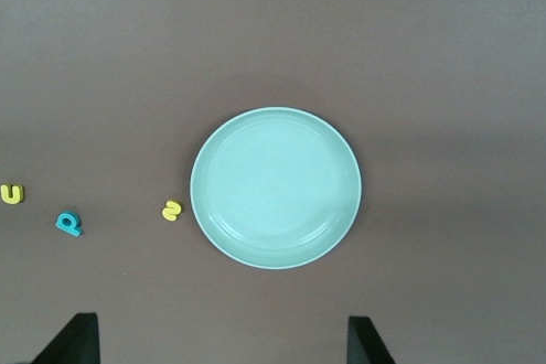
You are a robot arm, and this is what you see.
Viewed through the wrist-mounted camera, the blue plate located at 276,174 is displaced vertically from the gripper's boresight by 1.4 centimetres up.
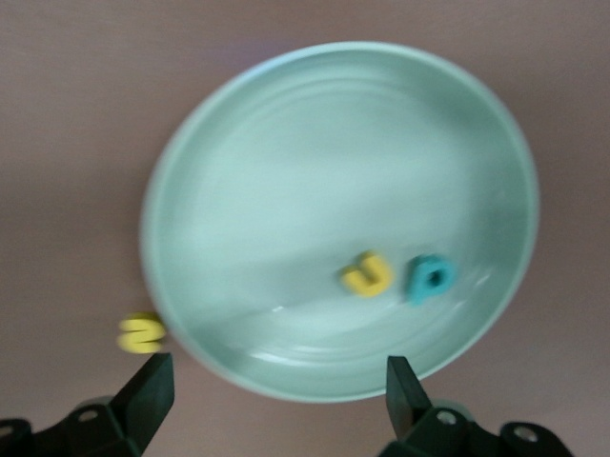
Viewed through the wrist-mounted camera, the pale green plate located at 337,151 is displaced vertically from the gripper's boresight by 9.6 centimetres up.
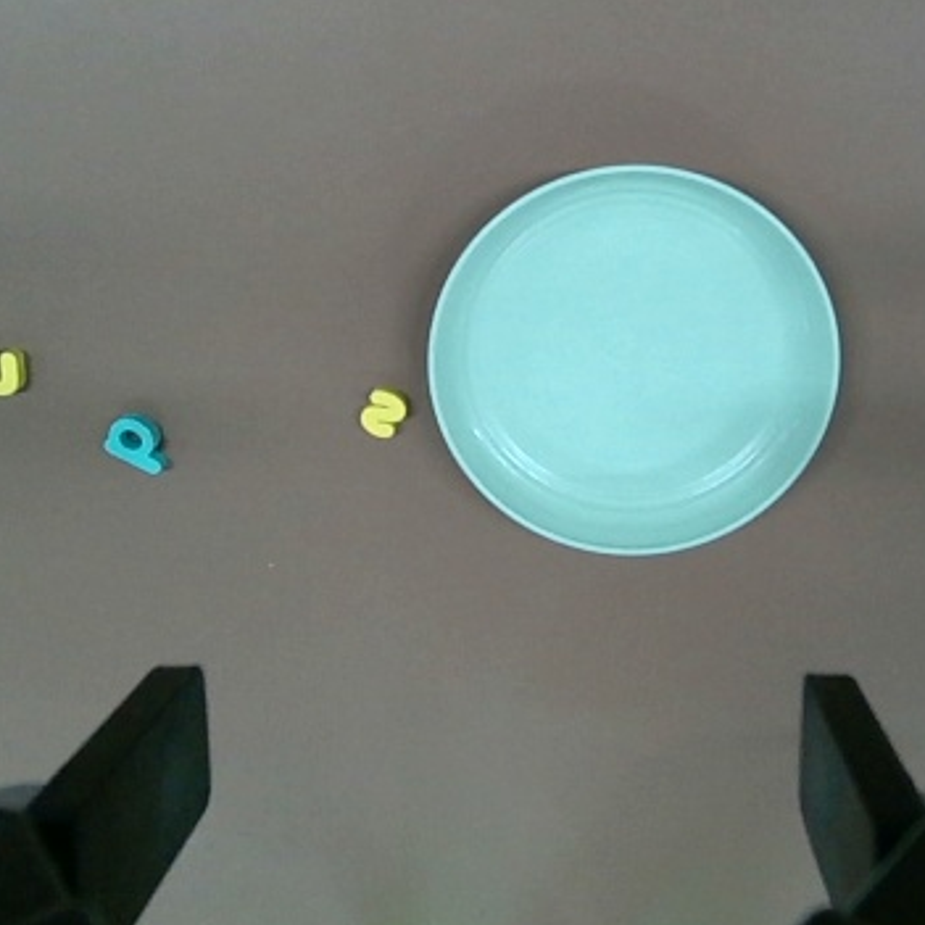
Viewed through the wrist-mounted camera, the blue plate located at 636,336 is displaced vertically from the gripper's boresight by 1.4 centimetres up.
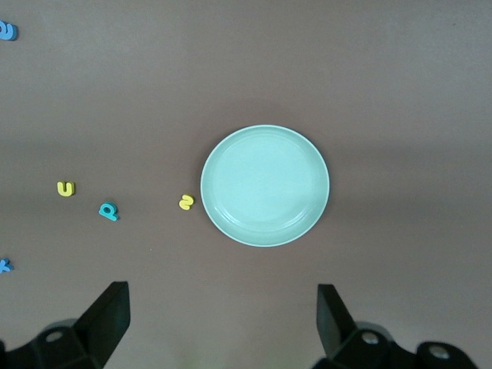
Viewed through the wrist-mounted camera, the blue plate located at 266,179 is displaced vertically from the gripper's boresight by 1.2 centimetres up.
